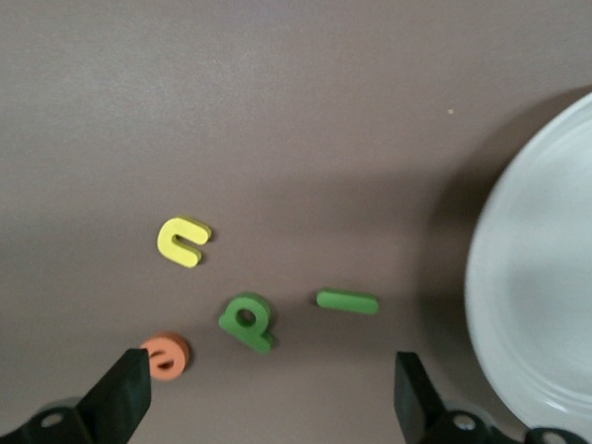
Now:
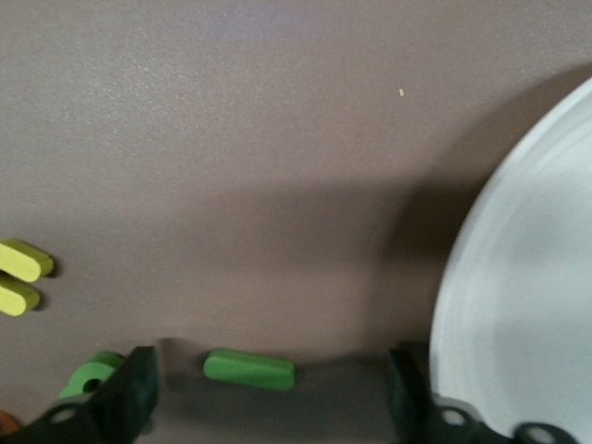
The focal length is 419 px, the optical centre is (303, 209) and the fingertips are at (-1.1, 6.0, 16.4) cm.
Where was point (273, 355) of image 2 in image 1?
[361, 291]
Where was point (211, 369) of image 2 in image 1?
[322, 300]
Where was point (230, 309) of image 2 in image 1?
[332, 260]
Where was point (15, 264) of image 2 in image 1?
[191, 232]
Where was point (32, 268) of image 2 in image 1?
[203, 235]
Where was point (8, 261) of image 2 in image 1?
[186, 230]
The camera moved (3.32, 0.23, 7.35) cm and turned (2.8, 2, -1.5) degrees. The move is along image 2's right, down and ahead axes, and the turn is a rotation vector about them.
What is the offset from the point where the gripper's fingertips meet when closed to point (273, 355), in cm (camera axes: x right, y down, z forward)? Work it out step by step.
Same point in image 1: (361, 291)
Lens distortion: small
Without the rotation = (361, 291) rotated by (-2.8, -2, 1.5) degrees = (344, 313)
Disparity in x = 344 − 273 = 71 px
Pixels from centre = 344 − 303 = 41 px
Depth = (focal length × move right − pixels from centre × move ahead) / disparity = (419 × 3.32 − 41 × 7.35) / 71 = (1391.08 − 301.35) / 71 = 1089.73 / 71 = 15.3 cm
Right of the camera = (x − centre x) × depth / focal length = (273 − 303) × 15.3 / 419 = -1.1 cm
Down from the camera = (y − centre y) × depth / focal length = (355 − 209) × 15.3 / 419 = 5.3 cm
Offset = (right, down, depth) − fingertips = (-1.1, 5.3, 15.3) − (-1.1, 6.0, 16.4) = (0.0, -0.7, -1.1) cm
Between the fingers? yes
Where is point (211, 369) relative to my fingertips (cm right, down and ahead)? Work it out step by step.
Same point in image 1: (322, 300)
Lens distortion: small
Without the rotation = (322, 300) rotated by (-2.8, -2, 1.5) degrees = (305, 322)
Disparity in x = 305 − 211 = 94 px
Pixels from centre = 305 − 303 = 2 px
Depth = (focal length × move right − pixels from centre × move ahead) / disparity = (419 × 3.32 − 2 × 7.35) / 94 = (1391.08 − 14.7) / 94 = 1376.38 / 94 = 14.6 cm
Right of the camera = (x − centre x) × depth / focal length = (211 − 303) × 14.6 / 419 = -3.2 cm
Down from the camera = (y − centre y) × depth / focal length = (369 − 209) × 14.6 / 419 = 5.6 cm
Offset = (right, down, depth) − fingertips = (-3.2, 5.6, 14.6) − (-1.1, 6.0, 16.4) = (-2.1, -0.4, -1.8) cm
Between the fingers? maybe
